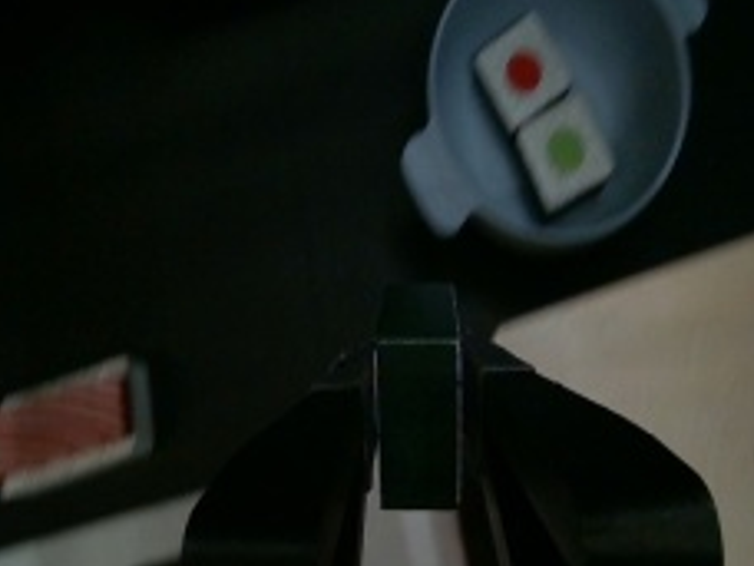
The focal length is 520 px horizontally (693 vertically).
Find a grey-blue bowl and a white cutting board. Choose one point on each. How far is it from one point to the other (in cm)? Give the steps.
Grey-blue bowl: at (620, 21), depth ≈ 27.1 cm
White cutting board: at (709, 352), depth ≈ 26.6 cm
Difference in the image plane ≈ 13.7 cm
Depth difference = 27.1 − 26.6 = 0.5 cm
Straight-line distance = √(difference in the image plane² + depth difference²) = √(13.7² + 0.5²) = 13.7 cm
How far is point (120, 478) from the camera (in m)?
0.271
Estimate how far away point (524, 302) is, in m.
0.279
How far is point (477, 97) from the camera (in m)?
0.290
